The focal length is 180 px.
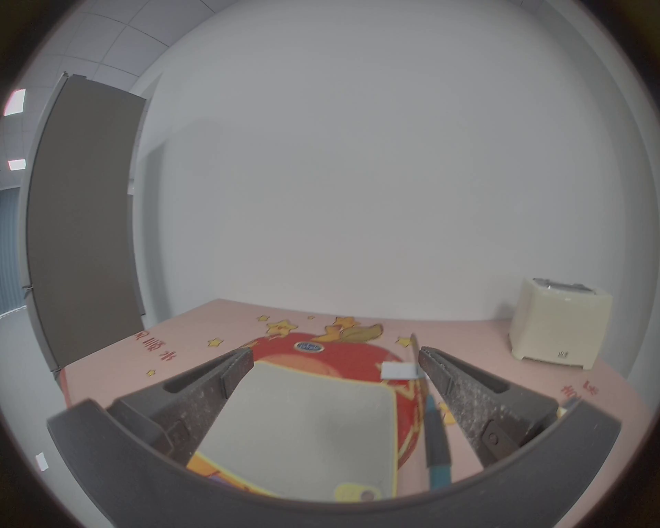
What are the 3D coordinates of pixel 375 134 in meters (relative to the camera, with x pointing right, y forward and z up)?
(0.124, 0.437, 0.369)

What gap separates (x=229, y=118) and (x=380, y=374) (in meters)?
0.931

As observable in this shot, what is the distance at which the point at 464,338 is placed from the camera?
0.366 metres

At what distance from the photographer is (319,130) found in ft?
1.523

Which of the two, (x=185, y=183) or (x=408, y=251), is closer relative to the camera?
(x=408, y=251)

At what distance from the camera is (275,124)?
488mm

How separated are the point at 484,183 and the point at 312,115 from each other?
547 mm

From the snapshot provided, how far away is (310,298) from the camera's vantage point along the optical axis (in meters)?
0.545

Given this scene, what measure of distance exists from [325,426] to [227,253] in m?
0.610

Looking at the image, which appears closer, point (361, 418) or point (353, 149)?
point (361, 418)

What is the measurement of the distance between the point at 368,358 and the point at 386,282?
222 millimetres

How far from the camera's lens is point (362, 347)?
37.2 cm

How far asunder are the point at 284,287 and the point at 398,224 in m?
0.388

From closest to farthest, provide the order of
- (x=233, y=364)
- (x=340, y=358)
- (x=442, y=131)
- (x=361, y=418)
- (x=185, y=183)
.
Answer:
(x=233, y=364) → (x=361, y=418) → (x=340, y=358) → (x=442, y=131) → (x=185, y=183)

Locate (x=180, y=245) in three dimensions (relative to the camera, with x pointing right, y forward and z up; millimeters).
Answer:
(-677, 659, 86)

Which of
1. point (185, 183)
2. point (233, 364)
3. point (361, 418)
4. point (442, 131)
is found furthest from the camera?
point (185, 183)

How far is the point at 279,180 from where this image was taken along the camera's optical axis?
1.693 ft

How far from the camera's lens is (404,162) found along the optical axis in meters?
0.434

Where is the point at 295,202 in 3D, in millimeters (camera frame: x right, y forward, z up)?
(-109, 517, 183)

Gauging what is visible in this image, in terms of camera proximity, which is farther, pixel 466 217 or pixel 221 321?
pixel 221 321

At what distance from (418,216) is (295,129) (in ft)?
1.504

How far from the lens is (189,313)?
48.8 cm

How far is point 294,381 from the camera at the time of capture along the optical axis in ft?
0.869
